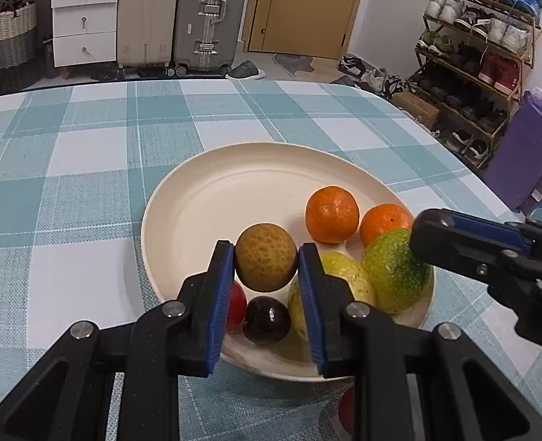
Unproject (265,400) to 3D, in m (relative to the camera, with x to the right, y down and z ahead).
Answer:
(-0.003, 0.096, 0.141)

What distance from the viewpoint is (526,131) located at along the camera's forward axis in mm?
990

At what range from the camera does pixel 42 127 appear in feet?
0.819

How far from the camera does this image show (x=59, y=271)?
16.0 centimetres

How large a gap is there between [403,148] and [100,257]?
36.3 centimetres

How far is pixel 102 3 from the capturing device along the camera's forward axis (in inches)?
39.18

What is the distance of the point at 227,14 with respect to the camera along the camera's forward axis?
126.6 centimetres

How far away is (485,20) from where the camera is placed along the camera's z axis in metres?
0.956

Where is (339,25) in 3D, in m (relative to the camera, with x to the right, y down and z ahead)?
(0.564, -1.529, 2.034)

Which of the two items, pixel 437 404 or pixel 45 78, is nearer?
pixel 437 404

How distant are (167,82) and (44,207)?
0.842ft

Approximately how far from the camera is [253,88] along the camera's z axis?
1.326 ft

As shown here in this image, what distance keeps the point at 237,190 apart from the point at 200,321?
0.166 meters

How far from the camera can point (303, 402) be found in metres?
0.143

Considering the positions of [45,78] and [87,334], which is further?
[45,78]

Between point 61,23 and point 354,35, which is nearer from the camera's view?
point 61,23

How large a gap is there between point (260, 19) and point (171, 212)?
2.113m

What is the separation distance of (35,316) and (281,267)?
0.487 feet

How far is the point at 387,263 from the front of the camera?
0.162 meters

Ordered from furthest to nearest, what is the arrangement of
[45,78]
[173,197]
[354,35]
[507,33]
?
[354,35] → [45,78] → [507,33] → [173,197]

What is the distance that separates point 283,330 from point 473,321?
159 mm

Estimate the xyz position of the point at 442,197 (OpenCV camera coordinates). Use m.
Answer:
(0.192, -0.019, 0.305)

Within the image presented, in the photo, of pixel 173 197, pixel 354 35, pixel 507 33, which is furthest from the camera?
pixel 354 35
